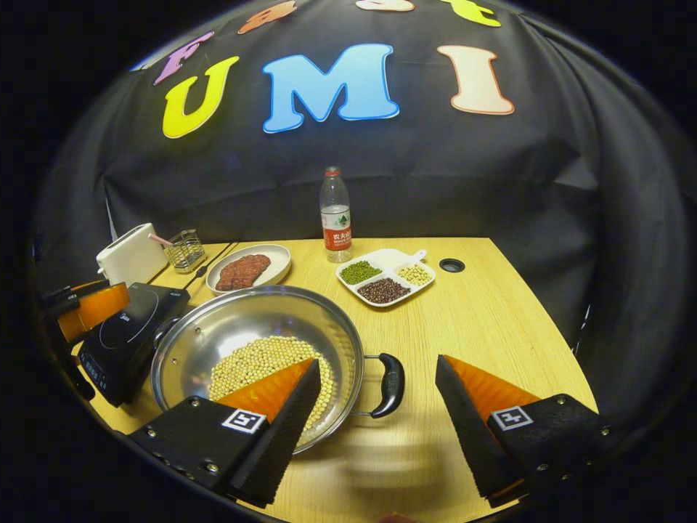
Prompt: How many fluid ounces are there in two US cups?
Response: Two US cups make 16 US fluid ounces.

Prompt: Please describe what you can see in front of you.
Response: I see a light wooden table holding a large metal pan with pale yellow beans or beads in it, a black cooktop, a plate of reddish-brown food, a divided white dish and a bottle, with a black cloth and colourful letters behind and my gripper's jaws in the foreground.

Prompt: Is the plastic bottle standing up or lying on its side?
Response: The bottle is standing upright.

Prompt: Point 365,104 nearer to the lens than point 320,317? (Y/N)
Response: N

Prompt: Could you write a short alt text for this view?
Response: A two-jawed gripper over a wooden table with a metal pan, food dishes and a bottle, in front of a black cloth with colourful letters.

